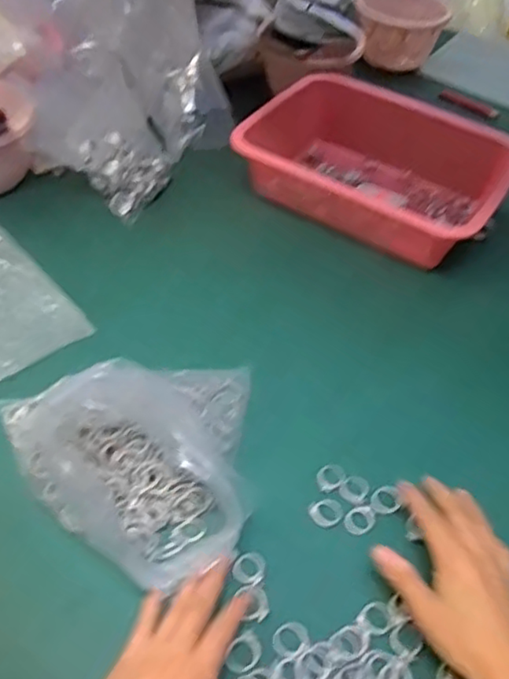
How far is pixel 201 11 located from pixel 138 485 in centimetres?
69.7

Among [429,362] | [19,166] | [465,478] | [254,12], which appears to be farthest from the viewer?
[254,12]

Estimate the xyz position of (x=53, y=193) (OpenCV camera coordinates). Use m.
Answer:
(-0.240, -0.174, 0.763)

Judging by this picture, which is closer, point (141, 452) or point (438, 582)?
point (438, 582)

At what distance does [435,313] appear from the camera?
2.195ft

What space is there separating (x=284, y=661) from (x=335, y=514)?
12.0 centimetres

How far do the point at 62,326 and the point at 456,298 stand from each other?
41.7cm

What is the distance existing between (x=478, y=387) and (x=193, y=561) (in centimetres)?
33.3

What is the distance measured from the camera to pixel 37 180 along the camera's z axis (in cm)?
77.3

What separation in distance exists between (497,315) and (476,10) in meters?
1.492

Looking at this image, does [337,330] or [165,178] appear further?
[165,178]

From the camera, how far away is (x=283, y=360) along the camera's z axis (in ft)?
2.078

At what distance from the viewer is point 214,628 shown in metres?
0.401

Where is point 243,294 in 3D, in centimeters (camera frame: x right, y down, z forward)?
(-1.2, -4.8, 67.8)

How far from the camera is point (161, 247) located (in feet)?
2.360

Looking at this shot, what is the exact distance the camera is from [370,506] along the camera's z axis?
0.506 metres

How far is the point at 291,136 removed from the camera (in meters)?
0.854

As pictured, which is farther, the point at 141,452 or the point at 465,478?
the point at 465,478

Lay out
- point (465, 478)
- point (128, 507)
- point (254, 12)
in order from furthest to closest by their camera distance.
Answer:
1. point (254, 12)
2. point (465, 478)
3. point (128, 507)

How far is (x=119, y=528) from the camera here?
0.467 m

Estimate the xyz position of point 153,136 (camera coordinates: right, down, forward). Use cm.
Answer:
(-13.2, -26.6, 83.4)

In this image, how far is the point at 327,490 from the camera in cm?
51.4

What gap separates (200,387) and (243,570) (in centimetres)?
16.9
